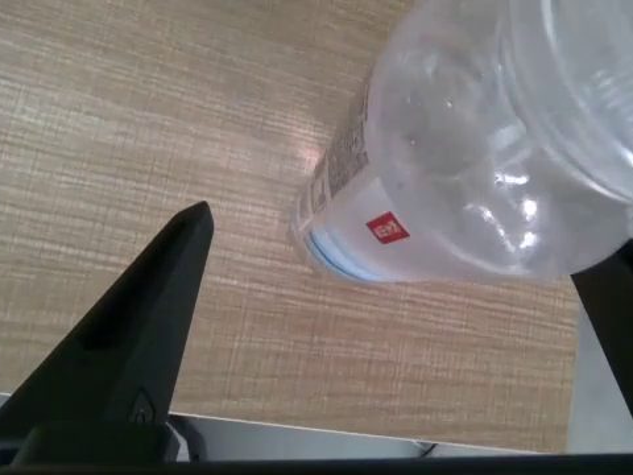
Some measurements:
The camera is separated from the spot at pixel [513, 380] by 23.3 centimetres.
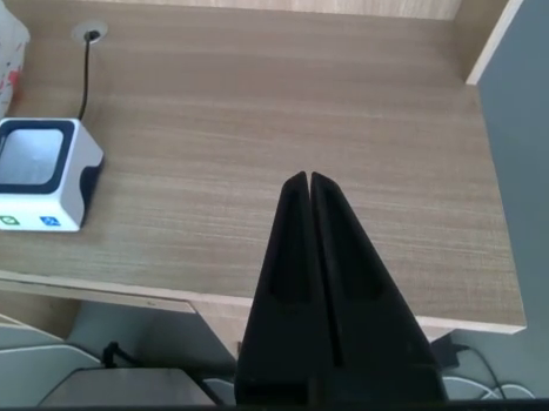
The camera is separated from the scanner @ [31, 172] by 39.6 centimetres.
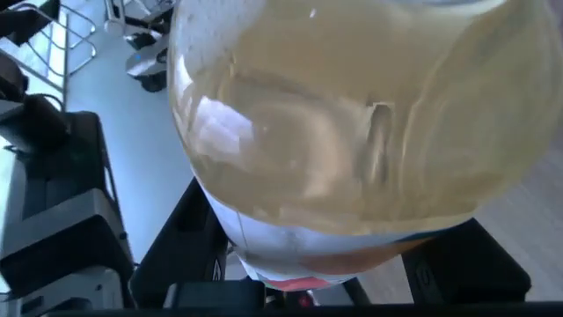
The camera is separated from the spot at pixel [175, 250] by 7.4 centimetres.
